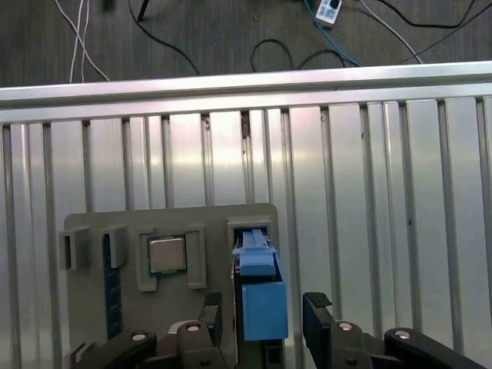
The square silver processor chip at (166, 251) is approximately 3.2 cm in width.
